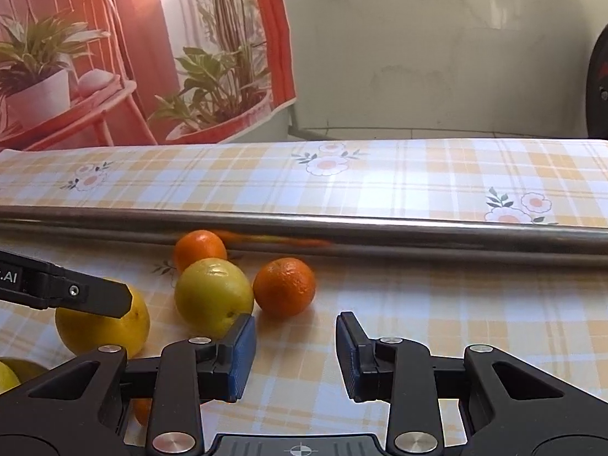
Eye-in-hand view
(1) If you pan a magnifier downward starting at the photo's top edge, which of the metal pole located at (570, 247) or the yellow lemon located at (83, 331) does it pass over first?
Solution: the metal pole
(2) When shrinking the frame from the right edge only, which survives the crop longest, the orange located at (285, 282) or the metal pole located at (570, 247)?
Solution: the orange
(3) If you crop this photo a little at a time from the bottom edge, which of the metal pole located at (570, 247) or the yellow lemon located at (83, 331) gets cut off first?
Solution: the yellow lemon
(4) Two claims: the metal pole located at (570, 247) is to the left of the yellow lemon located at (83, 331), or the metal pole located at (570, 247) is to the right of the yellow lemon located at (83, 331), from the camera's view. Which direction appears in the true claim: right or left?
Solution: right
